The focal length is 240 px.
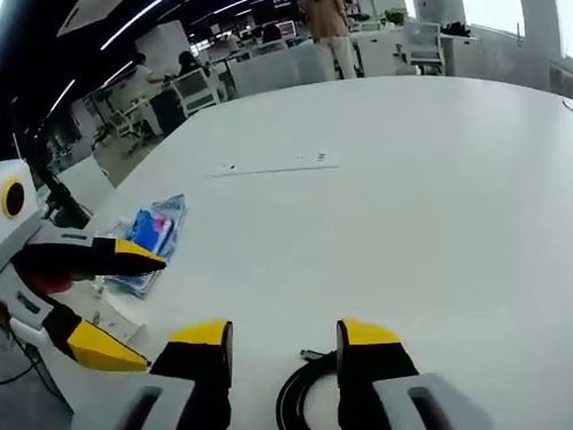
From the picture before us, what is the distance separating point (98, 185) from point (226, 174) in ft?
6.413

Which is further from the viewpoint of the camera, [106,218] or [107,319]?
[106,218]

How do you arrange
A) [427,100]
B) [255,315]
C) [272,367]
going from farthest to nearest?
1. [427,100]
2. [255,315]
3. [272,367]

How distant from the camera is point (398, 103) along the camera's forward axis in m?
0.562

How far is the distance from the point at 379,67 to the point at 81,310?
328.3cm

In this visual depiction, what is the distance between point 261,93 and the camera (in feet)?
3.138

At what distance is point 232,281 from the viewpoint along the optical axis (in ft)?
1.002

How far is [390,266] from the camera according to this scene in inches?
10.22

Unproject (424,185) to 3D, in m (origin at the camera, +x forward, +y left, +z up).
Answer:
(0.332, -0.215, 0.046)

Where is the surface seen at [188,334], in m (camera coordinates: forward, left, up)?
(0.083, 0.039, -0.048)

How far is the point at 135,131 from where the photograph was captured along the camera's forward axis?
3.881m

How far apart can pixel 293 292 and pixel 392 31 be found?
3.171 meters

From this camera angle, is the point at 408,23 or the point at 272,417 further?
the point at 408,23

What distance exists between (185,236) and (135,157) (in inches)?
163.62

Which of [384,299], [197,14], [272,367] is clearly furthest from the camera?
[197,14]

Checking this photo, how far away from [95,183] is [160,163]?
5.253 feet

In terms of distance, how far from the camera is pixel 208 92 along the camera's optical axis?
2600 mm

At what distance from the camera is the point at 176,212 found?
1.443ft

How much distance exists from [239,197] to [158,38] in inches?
229.34

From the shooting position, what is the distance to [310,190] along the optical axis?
396mm

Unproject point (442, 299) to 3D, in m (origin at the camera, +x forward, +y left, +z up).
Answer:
(0.210, -0.166, -0.090)

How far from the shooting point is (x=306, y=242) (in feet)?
1.053

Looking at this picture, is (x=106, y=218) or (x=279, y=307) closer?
(x=279, y=307)
